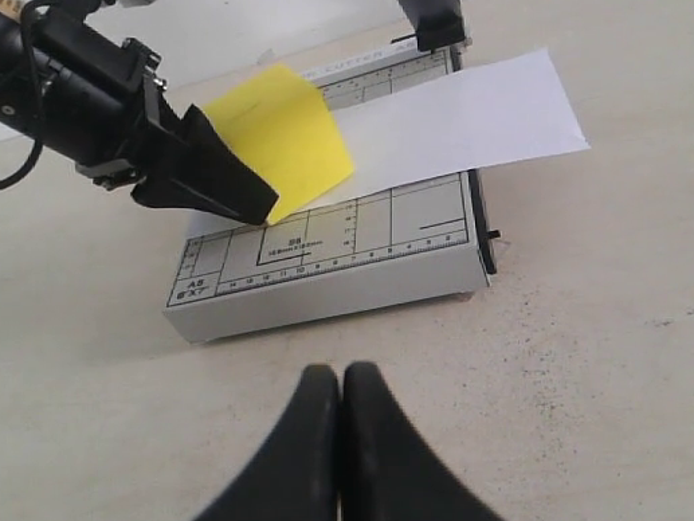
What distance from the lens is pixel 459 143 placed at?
377 millimetres

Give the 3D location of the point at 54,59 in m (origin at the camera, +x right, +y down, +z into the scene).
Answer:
(-0.135, -0.093, 0.304)

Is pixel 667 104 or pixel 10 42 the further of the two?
pixel 667 104

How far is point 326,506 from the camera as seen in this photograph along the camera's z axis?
76 mm

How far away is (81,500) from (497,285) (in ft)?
0.794

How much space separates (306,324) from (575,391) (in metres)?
0.151

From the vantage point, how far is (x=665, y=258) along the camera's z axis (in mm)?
323

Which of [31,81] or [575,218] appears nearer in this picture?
[31,81]

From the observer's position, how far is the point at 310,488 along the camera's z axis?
7.9cm

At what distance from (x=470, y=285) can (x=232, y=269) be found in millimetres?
133

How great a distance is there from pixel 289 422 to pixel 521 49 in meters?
0.479

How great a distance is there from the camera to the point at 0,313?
0.506 metres

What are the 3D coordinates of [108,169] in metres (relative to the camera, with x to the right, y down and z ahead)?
(-0.122, -0.047, 0.338)

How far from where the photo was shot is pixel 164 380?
1.273ft

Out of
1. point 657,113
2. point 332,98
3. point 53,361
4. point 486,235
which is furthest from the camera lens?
point 332,98

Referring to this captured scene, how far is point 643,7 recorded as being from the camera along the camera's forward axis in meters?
0.489

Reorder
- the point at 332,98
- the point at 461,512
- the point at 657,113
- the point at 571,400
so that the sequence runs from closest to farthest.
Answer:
the point at 461,512 < the point at 571,400 < the point at 657,113 < the point at 332,98

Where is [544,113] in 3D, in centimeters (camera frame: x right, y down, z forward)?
(10.9, -8.1, 36.4)

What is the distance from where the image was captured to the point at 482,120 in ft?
1.256

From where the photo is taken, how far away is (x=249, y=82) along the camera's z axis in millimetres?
402

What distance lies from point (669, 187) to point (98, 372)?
34.8 cm

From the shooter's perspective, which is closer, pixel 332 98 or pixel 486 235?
pixel 486 235

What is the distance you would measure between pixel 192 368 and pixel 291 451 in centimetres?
31.4
